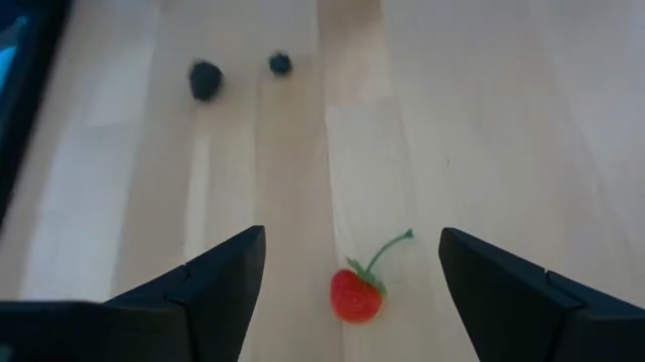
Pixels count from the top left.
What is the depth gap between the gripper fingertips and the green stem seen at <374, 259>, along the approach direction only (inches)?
about 2.3 inches

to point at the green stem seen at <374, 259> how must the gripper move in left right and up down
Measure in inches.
right 0.7 inches, down 1.8 inches

